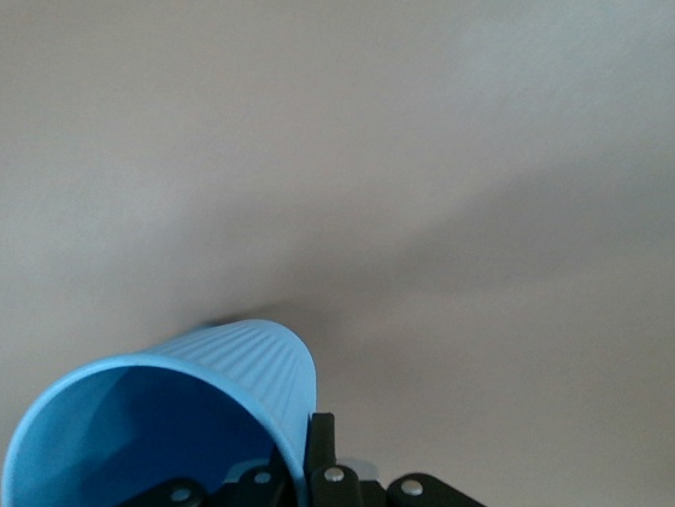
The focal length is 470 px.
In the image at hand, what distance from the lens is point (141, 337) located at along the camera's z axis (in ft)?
1.435

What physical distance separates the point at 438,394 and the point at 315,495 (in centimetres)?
32.5

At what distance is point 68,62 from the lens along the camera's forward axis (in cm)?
37.8

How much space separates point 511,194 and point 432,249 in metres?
0.074

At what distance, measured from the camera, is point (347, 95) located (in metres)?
0.356

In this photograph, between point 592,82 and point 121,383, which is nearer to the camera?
point 121,383

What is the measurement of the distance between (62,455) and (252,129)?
0.285 meters

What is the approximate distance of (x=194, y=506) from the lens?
0.105m

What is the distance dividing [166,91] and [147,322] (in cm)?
20.7

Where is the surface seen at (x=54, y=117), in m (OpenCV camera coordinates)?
(-0.238, -0.114, 0.393)

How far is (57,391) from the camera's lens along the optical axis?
125mm

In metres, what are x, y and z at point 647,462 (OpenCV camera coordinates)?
(0.268, 0.180, 0.392)

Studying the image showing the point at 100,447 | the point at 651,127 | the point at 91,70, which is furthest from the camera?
the point at 91,70

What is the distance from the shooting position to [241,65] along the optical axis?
36.1 cm

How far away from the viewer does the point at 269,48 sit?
1.164ft

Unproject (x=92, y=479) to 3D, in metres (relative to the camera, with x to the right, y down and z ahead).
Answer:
(-0.079, 0.073, 0.147)

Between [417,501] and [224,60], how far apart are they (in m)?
0.346

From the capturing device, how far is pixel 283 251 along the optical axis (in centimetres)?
39.8

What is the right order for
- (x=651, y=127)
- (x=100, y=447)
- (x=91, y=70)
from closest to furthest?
1. (x=100, y=447)
2. (x=651, y=127)
3. (x=91, y=70)

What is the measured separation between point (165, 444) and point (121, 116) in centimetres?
30.1

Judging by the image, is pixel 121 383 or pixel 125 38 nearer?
pixel 121 383

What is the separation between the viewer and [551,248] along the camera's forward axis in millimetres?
361

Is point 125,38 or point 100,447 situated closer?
point 100,447
